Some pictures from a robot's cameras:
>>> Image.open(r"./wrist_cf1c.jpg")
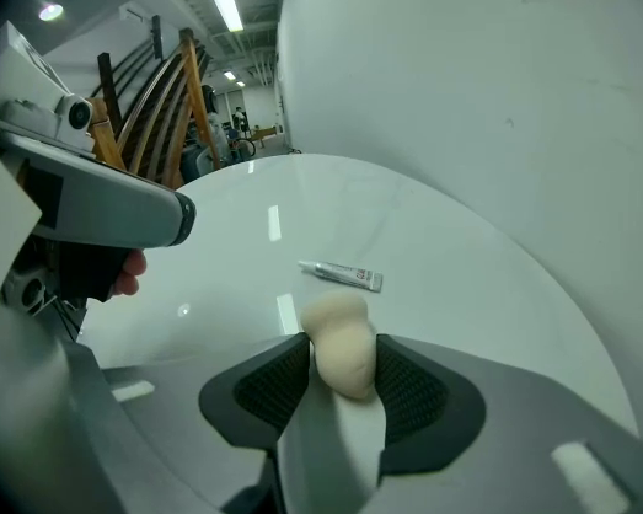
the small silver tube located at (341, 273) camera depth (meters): 0.151
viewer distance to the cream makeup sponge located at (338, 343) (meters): 0.101
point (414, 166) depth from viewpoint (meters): 0.299
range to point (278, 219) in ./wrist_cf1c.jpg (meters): 0.241
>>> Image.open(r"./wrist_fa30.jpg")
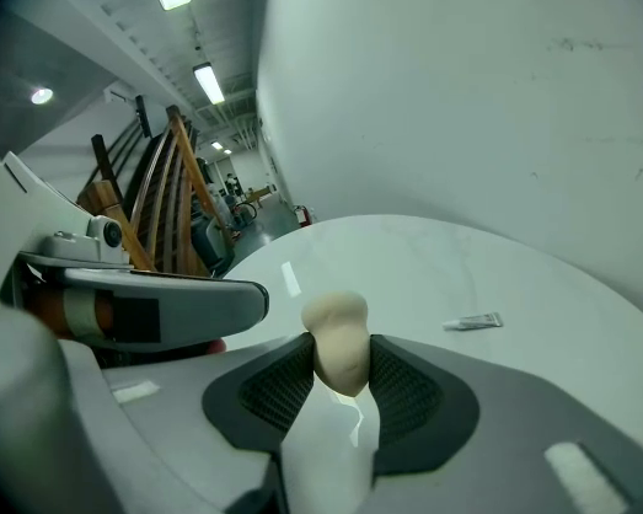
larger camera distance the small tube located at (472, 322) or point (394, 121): point (394, 121)
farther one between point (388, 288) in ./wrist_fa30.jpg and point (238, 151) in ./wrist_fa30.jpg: point (238, 151) in ./wrist_fa30.jpg
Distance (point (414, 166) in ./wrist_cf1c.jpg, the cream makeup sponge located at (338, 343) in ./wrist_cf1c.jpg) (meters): 0.338
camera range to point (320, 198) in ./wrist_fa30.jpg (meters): 1.366
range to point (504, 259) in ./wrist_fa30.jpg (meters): 0.215
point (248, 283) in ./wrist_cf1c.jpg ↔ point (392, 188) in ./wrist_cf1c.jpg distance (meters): 0.246
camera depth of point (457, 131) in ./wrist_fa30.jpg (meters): 0.248
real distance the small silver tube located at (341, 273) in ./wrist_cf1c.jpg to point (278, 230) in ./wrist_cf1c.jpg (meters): 0.108
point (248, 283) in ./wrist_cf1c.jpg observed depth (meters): 0.168
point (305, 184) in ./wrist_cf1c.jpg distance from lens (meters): 0.321
